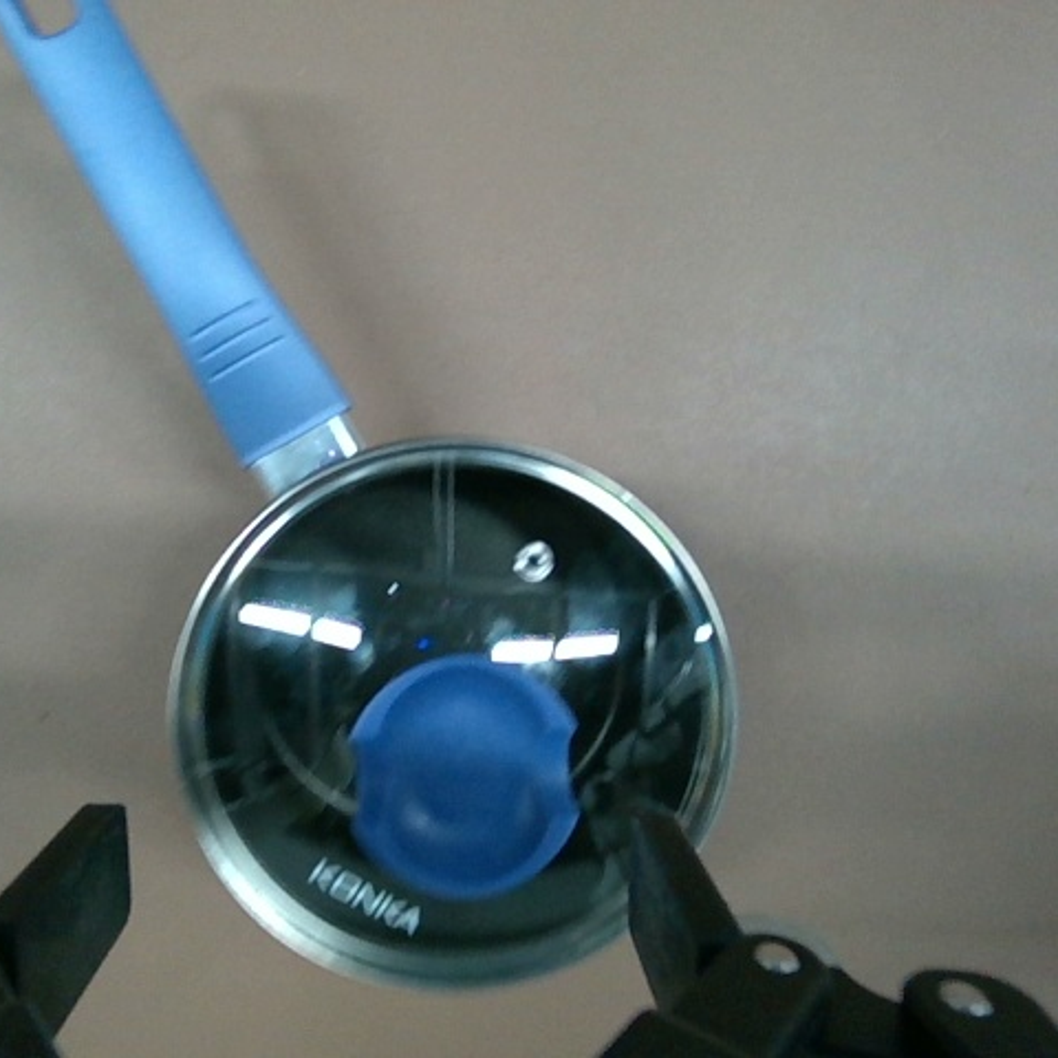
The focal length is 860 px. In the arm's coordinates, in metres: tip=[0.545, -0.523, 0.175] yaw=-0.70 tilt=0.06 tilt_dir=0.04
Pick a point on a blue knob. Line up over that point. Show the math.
Blue knob: at (459, 772)
Going straight down, the gripper lands at: (384, 780)
Offset right in the image ≈ 0.019 m
Offset up in the image ≈ 0.001 m
Image right, in the arm's axes = (cos(yaw), sin(yaw)) = (cos(-0.70), sin(-0.70)) = (0.765, -0.644)
Image up, in the arm's axes = (-sin(yaw), cos(yaw)) = (0.644, 0.765)
Move = offset right * image right + offset up * image up = 0.019 * (0.765, -0.644) + 0.001 * (0.644, 0.765) = (0.015, -0.011) m
Target = tip + move = (0.545, -0.523) + (0.015, -0.011) = (0.560, -0.534) m
Length of the move = sqrt(0.015^2 + (-0.011)^2) = 0.019 m
Lined up before the move (within 0.02 m)? 0.019 < 0.02, so yes
